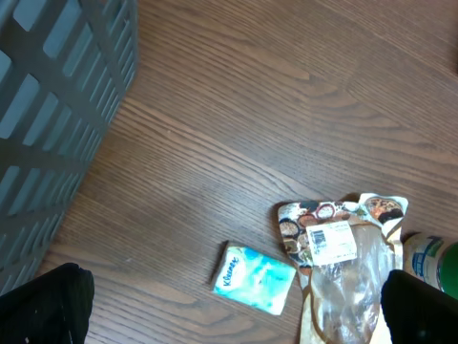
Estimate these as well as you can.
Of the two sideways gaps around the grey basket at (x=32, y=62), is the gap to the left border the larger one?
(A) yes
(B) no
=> B
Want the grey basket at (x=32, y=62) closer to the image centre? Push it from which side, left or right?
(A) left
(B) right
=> A
